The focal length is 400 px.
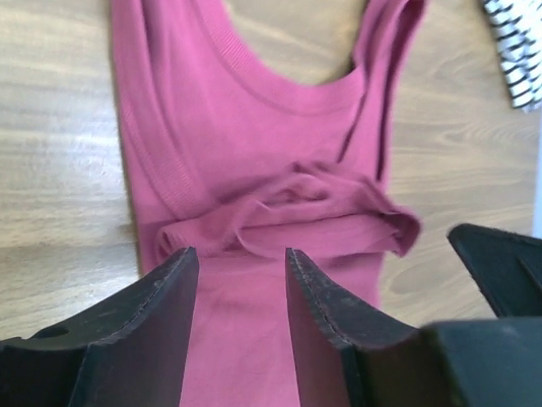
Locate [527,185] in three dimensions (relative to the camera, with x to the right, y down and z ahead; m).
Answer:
(0.364, -0.026, 0.573)

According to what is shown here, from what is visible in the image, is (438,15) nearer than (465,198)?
Yes

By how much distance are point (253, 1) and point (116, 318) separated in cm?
22.6

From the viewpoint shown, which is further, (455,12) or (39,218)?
(455,12)

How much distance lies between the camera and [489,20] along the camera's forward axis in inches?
17.84

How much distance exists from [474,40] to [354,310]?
0.451 meters

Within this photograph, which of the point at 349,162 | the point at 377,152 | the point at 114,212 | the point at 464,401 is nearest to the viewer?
the point at 464,401

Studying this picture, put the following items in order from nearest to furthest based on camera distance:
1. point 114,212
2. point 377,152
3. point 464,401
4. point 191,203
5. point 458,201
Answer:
1. point 464,401
2. point 114,212
3. point 191,203
4. point 377,152
5. point 458,201

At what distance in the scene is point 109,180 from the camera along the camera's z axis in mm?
199

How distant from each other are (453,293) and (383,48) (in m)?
0.290

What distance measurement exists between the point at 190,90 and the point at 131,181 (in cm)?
6.2

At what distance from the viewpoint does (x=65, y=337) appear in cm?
6.7

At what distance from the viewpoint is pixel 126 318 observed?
8.1 cm

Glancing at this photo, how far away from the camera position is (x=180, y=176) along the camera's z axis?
8.80 inches

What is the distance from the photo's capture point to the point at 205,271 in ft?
0.756

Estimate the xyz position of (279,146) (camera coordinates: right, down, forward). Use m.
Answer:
(0.006, -0.038, 0.270)

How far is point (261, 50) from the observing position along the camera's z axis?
255 mm

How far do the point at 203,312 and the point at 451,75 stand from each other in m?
0.344

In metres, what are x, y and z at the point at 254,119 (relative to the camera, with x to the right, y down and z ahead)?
(-0.011, -0.054, 0.255)

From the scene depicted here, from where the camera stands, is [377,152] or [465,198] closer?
[377,152]

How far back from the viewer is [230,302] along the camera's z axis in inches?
9.90

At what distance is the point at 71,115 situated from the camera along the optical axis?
185 millimetres

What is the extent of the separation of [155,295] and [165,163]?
0.134m
